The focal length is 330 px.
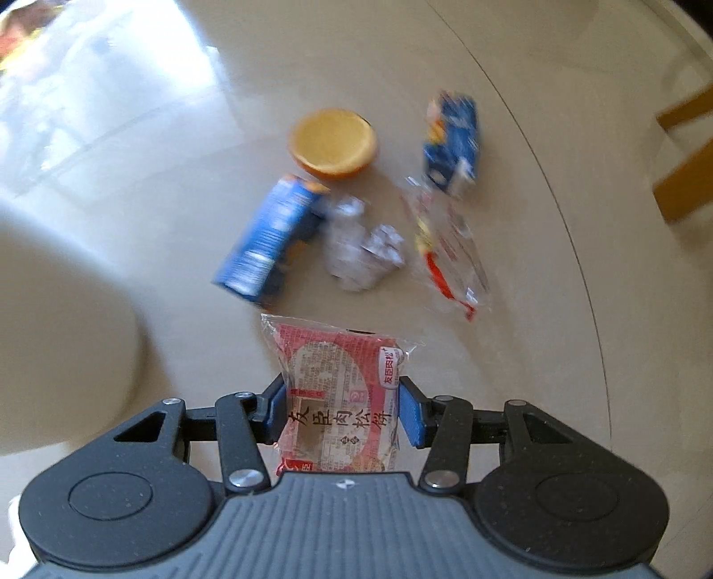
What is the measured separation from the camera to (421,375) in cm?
30.7

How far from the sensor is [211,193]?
1.120ft

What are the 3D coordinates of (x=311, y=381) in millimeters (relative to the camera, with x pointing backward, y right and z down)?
(-121, -18, 28)

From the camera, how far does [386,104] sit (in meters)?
0.364

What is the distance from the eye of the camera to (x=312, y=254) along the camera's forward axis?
1.061 ft

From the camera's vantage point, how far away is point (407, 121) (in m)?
0.360

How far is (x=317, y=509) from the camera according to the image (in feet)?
0.163

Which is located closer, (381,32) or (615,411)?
(615,411)

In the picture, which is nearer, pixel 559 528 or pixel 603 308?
pixel 559 528

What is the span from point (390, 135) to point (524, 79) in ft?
0.881

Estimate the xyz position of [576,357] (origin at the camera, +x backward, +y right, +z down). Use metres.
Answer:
(-0.301, 0.235, 0.054)

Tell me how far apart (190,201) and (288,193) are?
0.499ft

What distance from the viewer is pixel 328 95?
14.45 inches

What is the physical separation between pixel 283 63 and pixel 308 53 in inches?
1.68

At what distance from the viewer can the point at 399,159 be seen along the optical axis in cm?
34.9

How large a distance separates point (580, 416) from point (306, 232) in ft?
1.135

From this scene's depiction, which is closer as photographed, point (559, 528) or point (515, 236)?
point (559, 528)

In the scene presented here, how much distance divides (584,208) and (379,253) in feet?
0.890

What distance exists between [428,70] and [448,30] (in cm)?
14.6

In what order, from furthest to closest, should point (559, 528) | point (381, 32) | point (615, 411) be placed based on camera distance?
point (381, 32) > point (615, 411) > point (559, 528)

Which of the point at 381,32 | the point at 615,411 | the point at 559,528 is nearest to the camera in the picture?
the point at 559,528

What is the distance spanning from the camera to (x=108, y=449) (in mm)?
54

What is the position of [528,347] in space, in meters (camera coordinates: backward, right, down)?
(-0.310, 0.174, 0.041)
